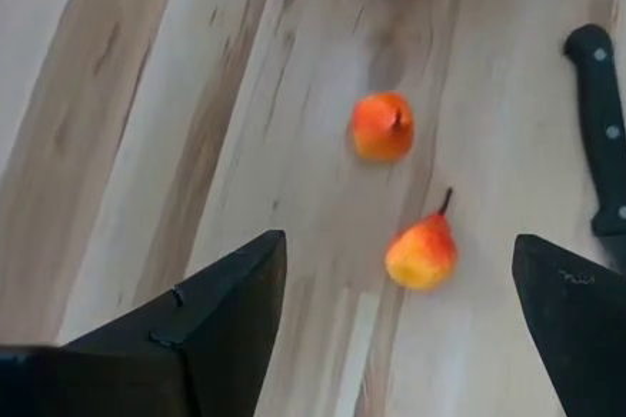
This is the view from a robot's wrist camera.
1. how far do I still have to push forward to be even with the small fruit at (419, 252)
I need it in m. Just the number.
0.08
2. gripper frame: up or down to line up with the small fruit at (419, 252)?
down
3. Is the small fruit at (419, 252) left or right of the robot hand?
right
